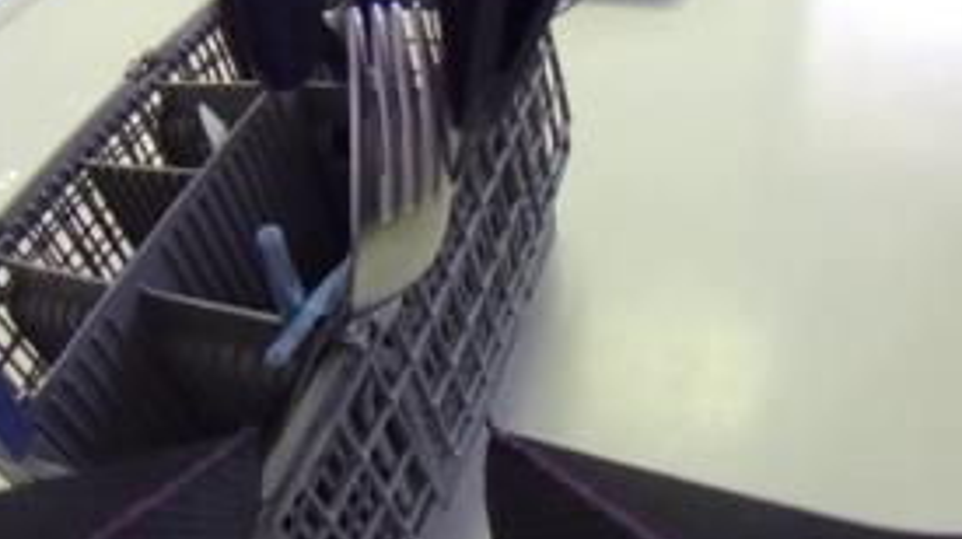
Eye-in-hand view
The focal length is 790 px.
- the fork, width
(Unit: cm)
- 1.9 centimeters or so.
- Estimate the actual length of the fork. (Unit: cm)
- That's around 5.7 centimeters.
- Can you tell me which is farther away, the basket or the fork?
- The basket, I'd say.
